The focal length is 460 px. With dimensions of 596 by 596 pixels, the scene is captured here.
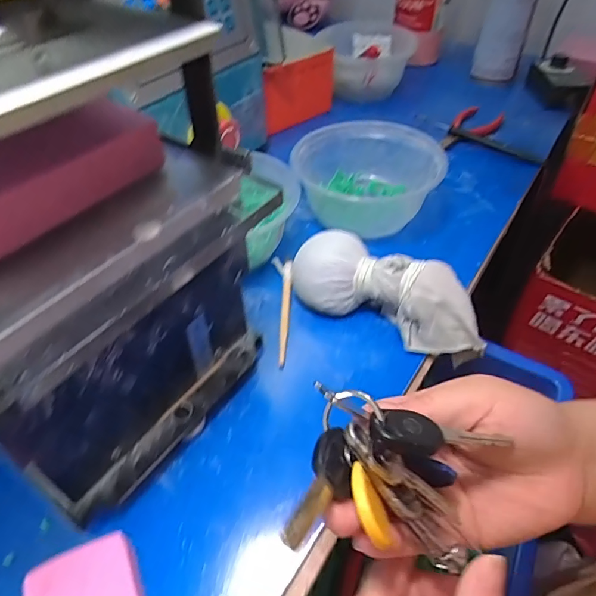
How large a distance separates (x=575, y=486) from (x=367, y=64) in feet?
1.76

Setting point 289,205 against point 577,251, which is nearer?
point 289,205

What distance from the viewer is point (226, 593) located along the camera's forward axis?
0.23 meters

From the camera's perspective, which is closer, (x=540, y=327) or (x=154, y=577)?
(x=154, y=577)

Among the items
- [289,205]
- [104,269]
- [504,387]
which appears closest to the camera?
[104,269]

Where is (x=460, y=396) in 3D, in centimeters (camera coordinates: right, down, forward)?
(7.8, 4.7, 22.1)

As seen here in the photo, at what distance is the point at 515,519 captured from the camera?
0.21m

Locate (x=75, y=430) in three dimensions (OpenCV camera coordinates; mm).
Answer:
(-109, 65, 225)

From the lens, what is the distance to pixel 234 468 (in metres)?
0.27

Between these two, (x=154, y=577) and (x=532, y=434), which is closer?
(x=532, y=434)

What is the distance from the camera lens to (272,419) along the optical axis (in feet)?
0.97

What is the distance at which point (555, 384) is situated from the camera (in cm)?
38.7

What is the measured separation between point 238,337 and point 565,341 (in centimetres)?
42.2

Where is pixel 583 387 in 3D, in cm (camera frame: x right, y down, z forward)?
(35.2, 11.0, 56.7)

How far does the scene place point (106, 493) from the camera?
0.826 ft

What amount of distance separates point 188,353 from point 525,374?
288mm

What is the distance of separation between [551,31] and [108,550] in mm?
772

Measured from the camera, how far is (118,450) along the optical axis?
259 millimetres

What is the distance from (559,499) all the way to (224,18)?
43.3cm

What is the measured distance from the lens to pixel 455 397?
22.0 centimetres

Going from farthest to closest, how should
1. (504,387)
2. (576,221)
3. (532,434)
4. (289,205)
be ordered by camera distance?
(576,221) → (289,205) → (504,387) → (532,434)

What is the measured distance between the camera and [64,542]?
251mm

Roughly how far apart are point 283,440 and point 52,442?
0.423 ft
